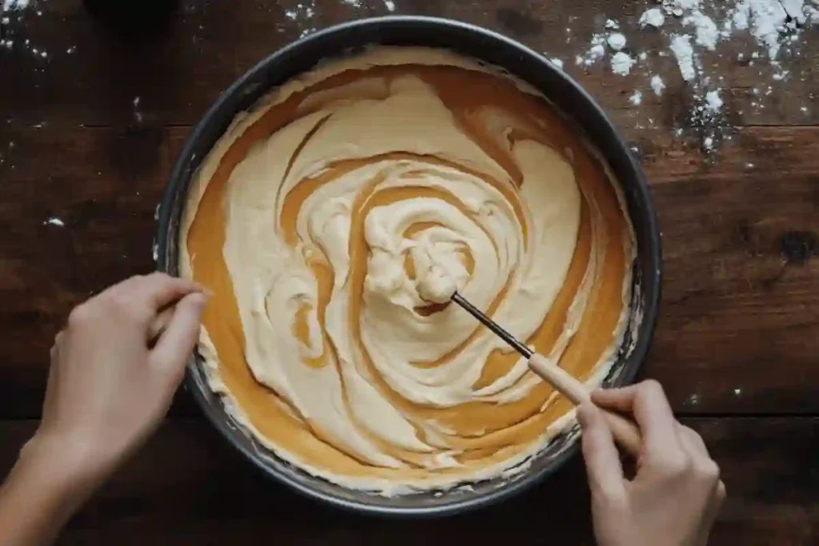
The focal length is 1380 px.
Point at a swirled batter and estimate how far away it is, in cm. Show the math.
Position in the image: (383, 261)
Opposite edges: (259, 440), (547, 103)
Apparent size = sqrt((547 - 259)^2 + (440 - 103)^2) = 443 px
Actual size ≈ 23.5 cm
Depth = focal length * actual size / apparent size = 1380 * 23.5 / 443 = 73.2 cm
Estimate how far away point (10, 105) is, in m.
0.741
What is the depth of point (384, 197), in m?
0.737
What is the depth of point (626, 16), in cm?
74.9
